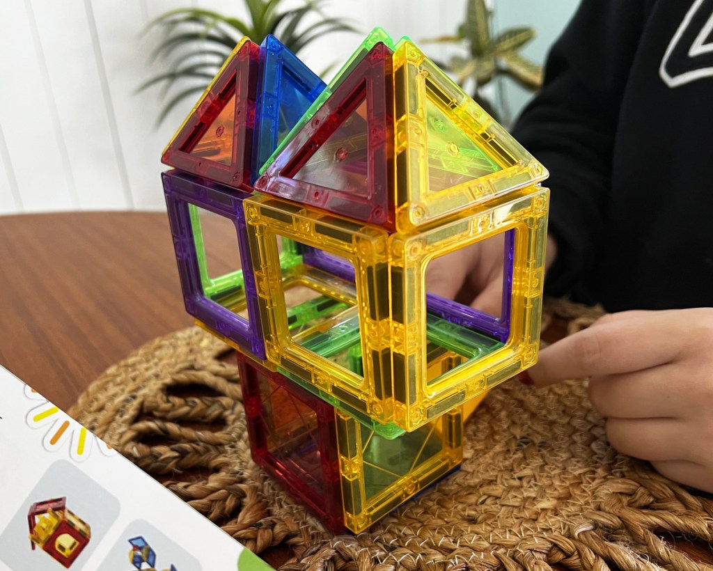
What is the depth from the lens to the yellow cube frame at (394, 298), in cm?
28.8
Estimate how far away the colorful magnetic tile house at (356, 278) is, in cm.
31.9
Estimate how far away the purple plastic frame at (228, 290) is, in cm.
36.9
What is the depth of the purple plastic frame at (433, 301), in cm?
36.2
